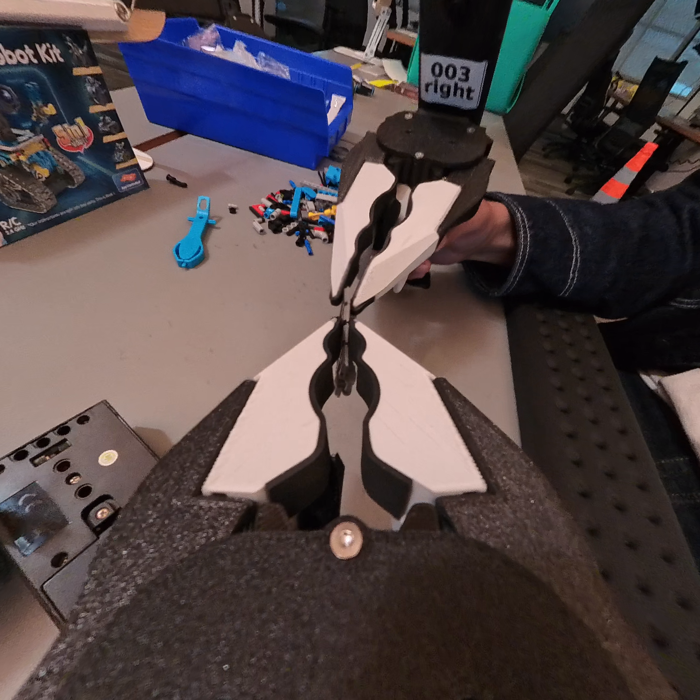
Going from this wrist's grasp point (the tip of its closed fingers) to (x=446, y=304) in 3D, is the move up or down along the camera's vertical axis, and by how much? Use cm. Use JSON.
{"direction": "up", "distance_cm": 3.5}

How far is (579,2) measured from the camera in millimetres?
4057

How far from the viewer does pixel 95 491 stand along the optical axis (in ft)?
0.433

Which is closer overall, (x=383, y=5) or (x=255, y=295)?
(x=255, y=295)

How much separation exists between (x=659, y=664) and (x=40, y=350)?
39.6 cm

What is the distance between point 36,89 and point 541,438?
1.581ft

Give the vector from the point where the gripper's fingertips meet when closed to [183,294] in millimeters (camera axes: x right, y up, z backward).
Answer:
(-144, 34, -103)

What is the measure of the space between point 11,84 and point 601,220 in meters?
0.510

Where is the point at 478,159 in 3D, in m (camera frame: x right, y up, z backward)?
(0.080, 0.118, -0.182)

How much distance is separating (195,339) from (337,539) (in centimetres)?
21.7

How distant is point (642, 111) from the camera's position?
246.8cm

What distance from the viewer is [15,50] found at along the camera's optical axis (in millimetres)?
219

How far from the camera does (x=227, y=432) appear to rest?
7.6 cm

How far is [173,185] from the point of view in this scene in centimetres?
35.6

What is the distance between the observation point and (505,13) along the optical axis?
14.3 centimetres

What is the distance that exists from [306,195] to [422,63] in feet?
0.768

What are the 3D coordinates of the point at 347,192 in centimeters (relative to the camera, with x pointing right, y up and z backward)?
(-0.1, 9.6, -17.9)

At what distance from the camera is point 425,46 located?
16.8 cm

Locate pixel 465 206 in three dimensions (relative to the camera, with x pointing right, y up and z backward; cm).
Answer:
(6.7, 8.3, -17.0)

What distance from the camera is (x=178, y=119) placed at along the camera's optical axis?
43.9 centimetres

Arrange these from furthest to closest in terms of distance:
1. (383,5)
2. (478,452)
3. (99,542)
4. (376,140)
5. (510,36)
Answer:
1. (383,5)
2. (510,36)
3. (376,140)
4. (99,542)
5. (478,452)

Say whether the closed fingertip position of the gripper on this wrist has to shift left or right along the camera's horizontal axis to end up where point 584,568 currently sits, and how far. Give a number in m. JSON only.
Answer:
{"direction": "right", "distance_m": 0.041}

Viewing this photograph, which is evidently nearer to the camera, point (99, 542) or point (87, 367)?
point (99, 542)

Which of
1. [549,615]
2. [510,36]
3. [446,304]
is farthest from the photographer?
[510,36]

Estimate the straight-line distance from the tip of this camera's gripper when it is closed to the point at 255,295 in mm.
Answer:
152

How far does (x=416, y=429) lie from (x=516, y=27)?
56.29 inches

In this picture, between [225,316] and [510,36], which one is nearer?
[225,316]
